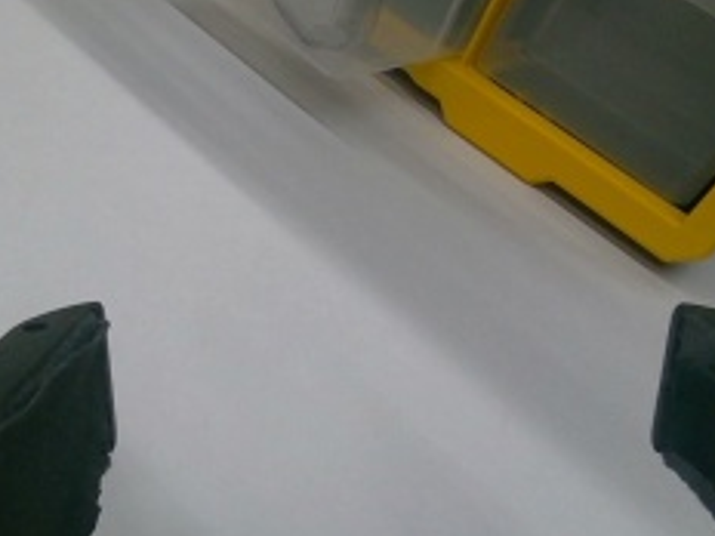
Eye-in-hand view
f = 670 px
> What's the distance to the point at 633,192 from the camera position? Report lengths in centimetres. Number only.
28.0
> If I'm looking through this camera, how far away is the point at 152,340? Report lengths in centimetres. Number only.
16.2
> What is the direct line distance between the point at 186,475 and the point at 602,118? Report lengths in centimetres. Number only.
23.0
